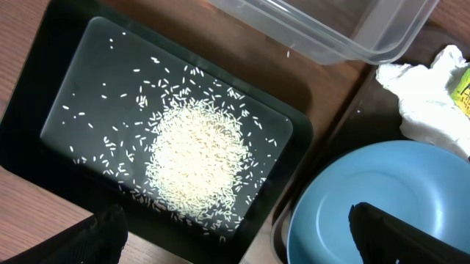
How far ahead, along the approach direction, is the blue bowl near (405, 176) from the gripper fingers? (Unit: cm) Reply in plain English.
Ignoring sideways offset, the blue bowl near (405, 176) is ahead of the fingertips along the gripper's pointing direction by 14.0 cm.

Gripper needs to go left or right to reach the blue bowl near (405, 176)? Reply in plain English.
To line up with the blue bowl near (405, 176), the gripper must shift right.

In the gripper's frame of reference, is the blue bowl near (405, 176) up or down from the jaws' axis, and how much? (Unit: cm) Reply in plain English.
For the arm to point straight at the blue bowl near (405, 176), its up/down shift in the gripper's frame is 8.4 cm down.

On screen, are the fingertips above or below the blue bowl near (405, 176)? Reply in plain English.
In the picture, the fingertips are below the blue bowl near (405, 176).

